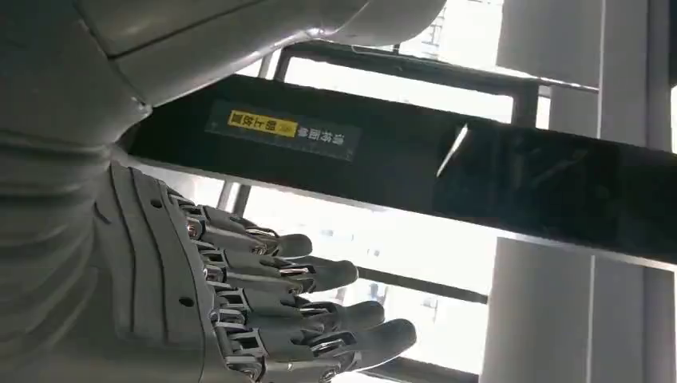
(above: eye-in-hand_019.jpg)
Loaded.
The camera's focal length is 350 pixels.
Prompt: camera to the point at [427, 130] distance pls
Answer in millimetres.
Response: 442

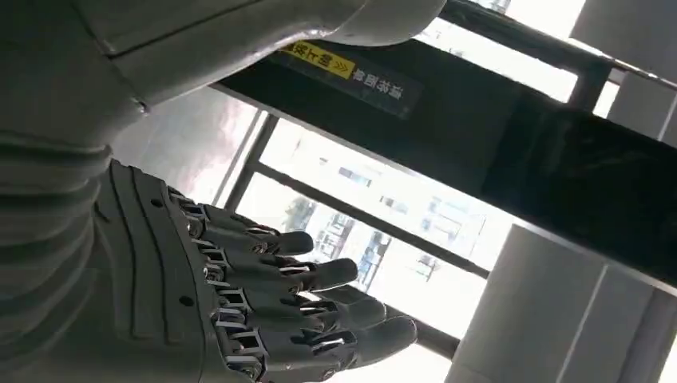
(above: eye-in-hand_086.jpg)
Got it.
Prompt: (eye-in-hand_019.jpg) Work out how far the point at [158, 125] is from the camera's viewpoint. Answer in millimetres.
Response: 466

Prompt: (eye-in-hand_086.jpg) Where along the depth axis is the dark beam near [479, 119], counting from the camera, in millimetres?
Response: 390

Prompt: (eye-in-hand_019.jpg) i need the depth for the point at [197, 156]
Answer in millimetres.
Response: 452

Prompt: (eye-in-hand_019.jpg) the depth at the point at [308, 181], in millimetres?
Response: 435

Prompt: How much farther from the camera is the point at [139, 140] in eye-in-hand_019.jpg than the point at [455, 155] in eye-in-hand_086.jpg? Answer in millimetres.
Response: 72

